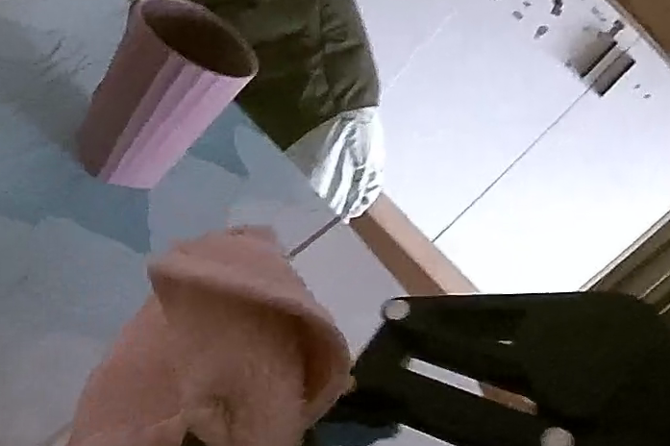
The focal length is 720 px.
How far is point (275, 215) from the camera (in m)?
0.514
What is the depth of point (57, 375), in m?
0.324
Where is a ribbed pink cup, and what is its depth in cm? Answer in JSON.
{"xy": [179, 65], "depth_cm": 36.5}
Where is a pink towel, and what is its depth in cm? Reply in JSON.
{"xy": [233, 357], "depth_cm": 14.3}
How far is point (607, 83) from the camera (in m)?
1.745
